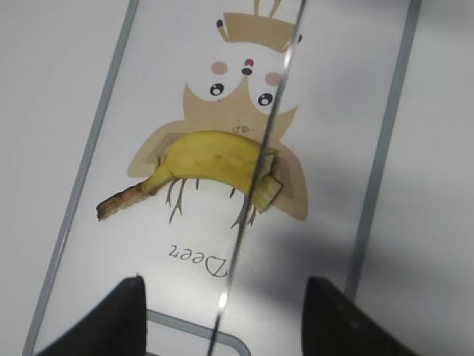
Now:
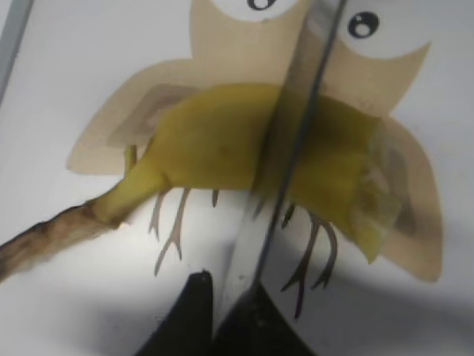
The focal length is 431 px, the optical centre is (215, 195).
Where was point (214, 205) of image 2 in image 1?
[197, 189]
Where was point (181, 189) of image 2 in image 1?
[181, 181]
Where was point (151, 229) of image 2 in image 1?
[167, 201]
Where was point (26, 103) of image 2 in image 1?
[108, 145]
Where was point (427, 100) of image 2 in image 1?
[297, 133]
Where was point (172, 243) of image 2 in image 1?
[177, 208]
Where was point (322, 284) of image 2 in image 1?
[250, 224]
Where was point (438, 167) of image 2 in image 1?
[303, 165]
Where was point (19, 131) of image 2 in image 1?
[105, 158]
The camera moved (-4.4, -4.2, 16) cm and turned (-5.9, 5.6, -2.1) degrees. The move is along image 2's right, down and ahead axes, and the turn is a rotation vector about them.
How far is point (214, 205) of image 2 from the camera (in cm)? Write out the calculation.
In image 1: (197, 189)
Lens distortion: small
With the camera's turn undone = (197, 189) rotated by (5.9, -5.6, 2.1) degrees = (155, 143)
Shift in y = 143 − 205 = -62 px
Pixels from centre = 143 − 195 = -52 px
Depth = (focal length × move down − pixels from centre × move ahead) / shift = (431 × (-4.2) − (-52) × 16) / (-62) = (-1810.2 − (-832)) / (-62) = -978.2 / (-62) = 15.8 cm
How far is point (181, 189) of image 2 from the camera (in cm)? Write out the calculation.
In image 1: (181, 181)
Lens distortion: small
With the camera's turn undone = (181, 181) rotated by (5.9, -5.6, 2.1) degrees = (139, 134)
Shift in y = 134 − 189 = -55 px
Pixels from centre = 134 − 195 = -61 px
Depth = (focal length × move down − pixels from centre × move ahead) / shift = (431 × (-4.2) − (-61) × 16) / (-55) = (-1810.2 − (-976)) / (-55) = -834.2 / (-55) = 15.2 cm
